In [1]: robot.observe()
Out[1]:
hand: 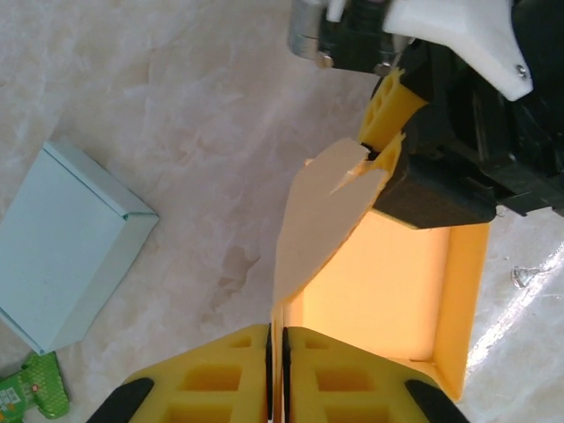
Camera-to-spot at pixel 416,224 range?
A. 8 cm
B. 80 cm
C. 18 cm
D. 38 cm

C.

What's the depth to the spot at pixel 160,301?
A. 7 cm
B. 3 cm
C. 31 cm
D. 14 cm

C.

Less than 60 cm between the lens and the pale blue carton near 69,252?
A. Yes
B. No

A.

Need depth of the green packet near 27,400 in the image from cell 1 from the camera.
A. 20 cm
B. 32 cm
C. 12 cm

B.

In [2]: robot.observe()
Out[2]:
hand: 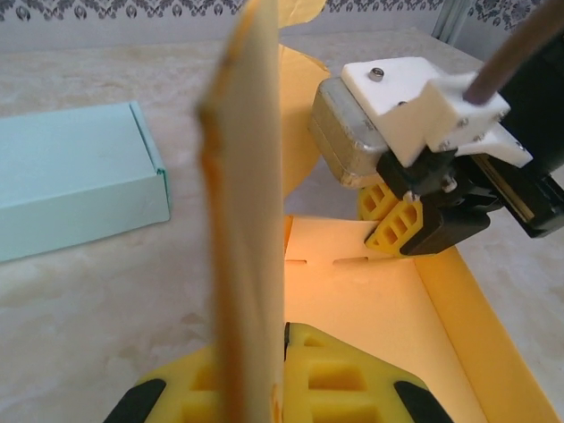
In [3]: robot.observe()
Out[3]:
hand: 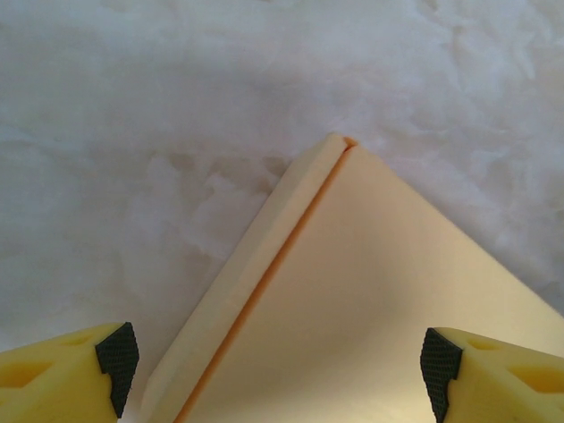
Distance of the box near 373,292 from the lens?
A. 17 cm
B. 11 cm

B.

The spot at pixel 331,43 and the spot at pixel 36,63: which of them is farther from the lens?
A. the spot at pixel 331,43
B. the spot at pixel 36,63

A.

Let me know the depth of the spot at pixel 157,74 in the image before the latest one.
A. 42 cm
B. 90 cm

A.

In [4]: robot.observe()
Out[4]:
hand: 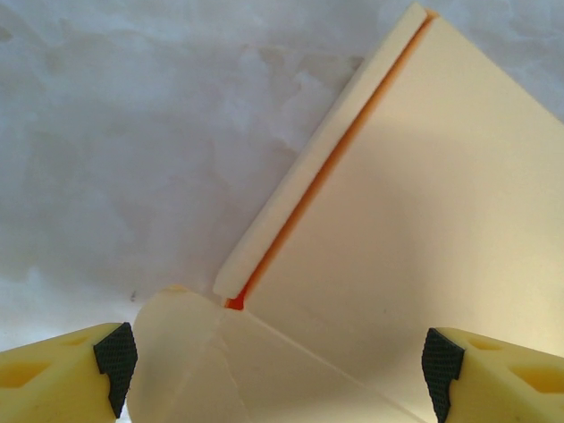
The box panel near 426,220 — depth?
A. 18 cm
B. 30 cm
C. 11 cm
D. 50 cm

C.

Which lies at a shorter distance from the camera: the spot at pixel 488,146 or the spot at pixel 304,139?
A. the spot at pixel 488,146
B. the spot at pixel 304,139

A.

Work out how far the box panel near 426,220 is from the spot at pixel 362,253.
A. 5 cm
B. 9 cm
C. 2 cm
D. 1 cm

C.

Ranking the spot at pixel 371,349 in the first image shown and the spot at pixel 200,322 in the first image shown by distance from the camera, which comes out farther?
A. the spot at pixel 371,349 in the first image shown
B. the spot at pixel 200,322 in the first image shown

B.

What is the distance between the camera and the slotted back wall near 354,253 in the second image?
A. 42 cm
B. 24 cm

B.

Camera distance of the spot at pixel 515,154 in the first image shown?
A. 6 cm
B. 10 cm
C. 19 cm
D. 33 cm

B.

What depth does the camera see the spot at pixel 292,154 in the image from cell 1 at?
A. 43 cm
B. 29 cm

B.

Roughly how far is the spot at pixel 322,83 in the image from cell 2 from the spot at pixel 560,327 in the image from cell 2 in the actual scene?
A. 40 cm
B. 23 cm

B.

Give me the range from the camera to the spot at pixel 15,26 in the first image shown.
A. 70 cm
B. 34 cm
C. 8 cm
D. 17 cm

B.

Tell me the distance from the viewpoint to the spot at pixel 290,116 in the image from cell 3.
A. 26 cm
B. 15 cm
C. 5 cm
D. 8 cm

B.

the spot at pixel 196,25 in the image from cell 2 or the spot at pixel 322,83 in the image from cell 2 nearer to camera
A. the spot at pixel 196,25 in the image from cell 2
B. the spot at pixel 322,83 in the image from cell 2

B.

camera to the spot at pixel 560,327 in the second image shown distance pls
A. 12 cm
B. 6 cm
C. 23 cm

C.

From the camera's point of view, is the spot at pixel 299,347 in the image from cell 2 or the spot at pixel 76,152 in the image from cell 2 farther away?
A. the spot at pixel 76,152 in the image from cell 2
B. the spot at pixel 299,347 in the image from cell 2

A.

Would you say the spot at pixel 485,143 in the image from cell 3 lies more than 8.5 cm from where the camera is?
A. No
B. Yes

B.

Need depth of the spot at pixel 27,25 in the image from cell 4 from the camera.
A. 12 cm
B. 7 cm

A.

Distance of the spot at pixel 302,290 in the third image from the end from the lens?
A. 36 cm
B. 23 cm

B.

